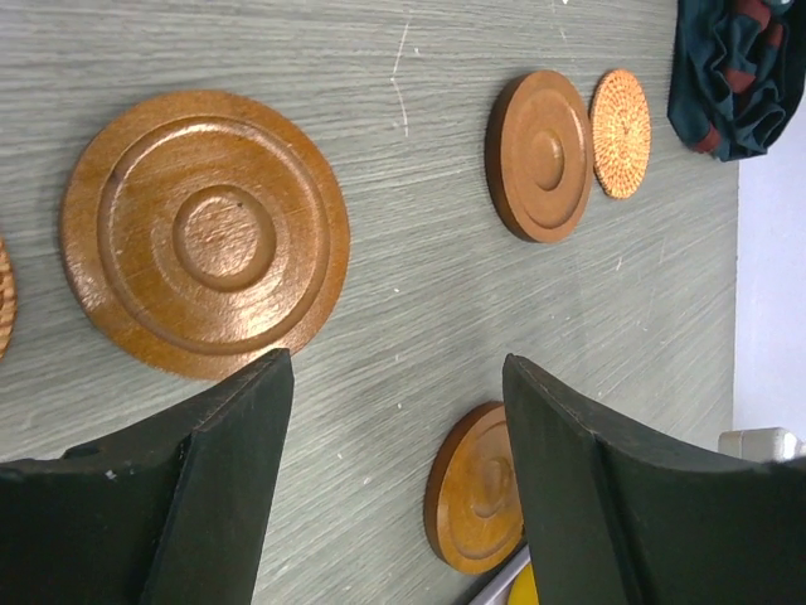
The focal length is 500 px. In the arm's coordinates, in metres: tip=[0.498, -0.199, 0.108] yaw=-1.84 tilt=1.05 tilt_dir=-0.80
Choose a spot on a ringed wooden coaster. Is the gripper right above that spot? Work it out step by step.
Ringed wooden coaster: pixel (205, 232)
Going straight down, the gripper lands at: (277, 338)
Error right in the picture ~ -0.029 m
Error up in the picture ~ 0.042 m
Picture right, in the arm's axes = (cos(yaw), sin(yaw)) = (cos(-1.84), sin(-1.84)) = (-0.266, -0.964)
Picture up, in the arm's axes = (-sin(yaw), cos(yaw)) = (0.964, -0.266)
Move = error right * picture right + error up * picture up = -0.029 * (-0.266, -0.964) + 0.042 * (0.964, -0.266) = (0.048, 0.017) m
Goal = tip + move = (0.498, -0.199) + (0.048, 0.017) = (0.546, -0.182) m
Distance to move = sqrt(0.048**2 + 0.017**2) = 0.051 m
Lined up (within 0.02 m)? 0.051 >= 0.02, so no
